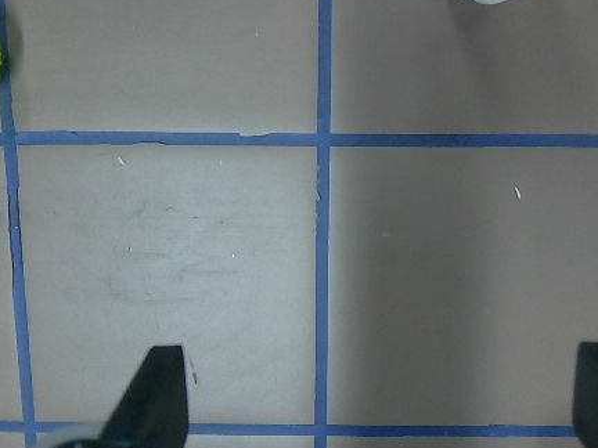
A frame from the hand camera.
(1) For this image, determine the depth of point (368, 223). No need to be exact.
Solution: It's about 50 cm away.
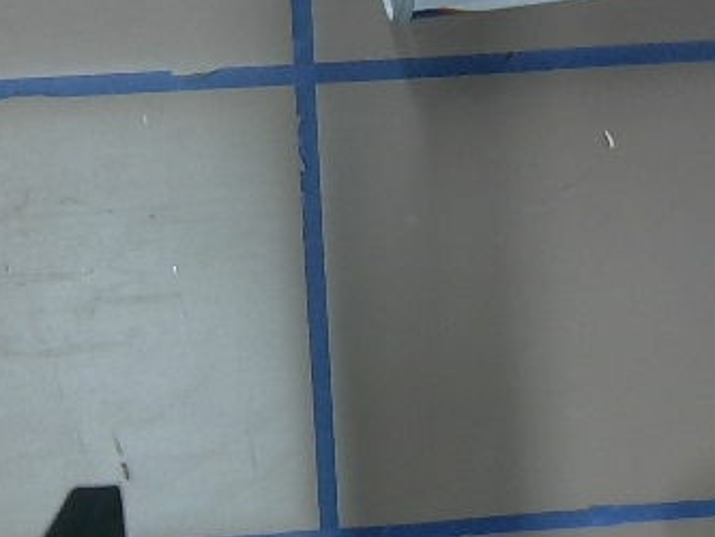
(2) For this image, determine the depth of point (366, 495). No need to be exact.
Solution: It's about 52 cm away.
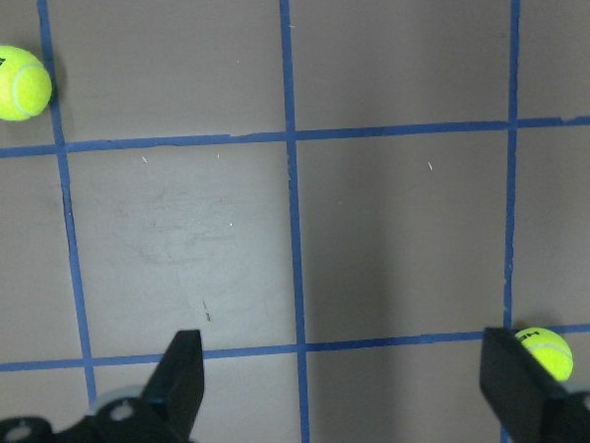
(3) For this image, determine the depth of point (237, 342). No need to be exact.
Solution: It's about 52 cm away.
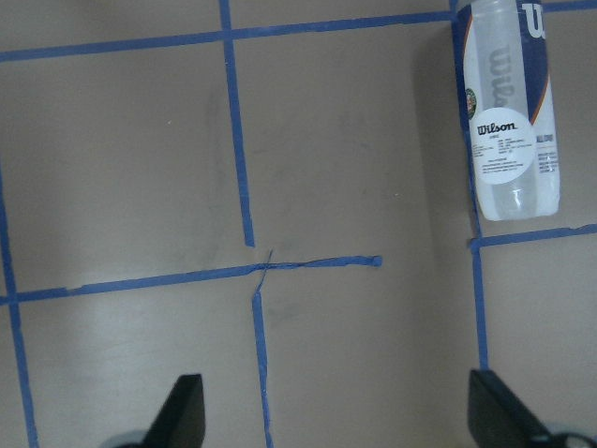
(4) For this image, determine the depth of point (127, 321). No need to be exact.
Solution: It's about 45 cm away.
